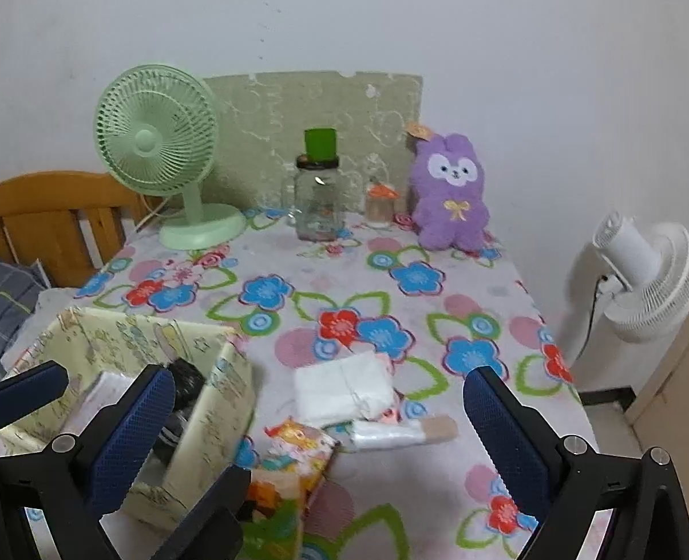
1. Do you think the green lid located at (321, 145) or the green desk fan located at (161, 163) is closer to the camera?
Looks like the green desk fan.
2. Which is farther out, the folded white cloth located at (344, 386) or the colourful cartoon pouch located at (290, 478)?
Farther: the folded white cloth
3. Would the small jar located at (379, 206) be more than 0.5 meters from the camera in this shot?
Yes
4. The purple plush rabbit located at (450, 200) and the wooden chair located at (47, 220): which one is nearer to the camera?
The purple plush rabbit, it seems.
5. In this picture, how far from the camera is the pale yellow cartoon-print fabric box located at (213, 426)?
Roughly 0.214 meters.
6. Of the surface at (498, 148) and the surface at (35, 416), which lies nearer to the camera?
The surface at (35, 416), I think.
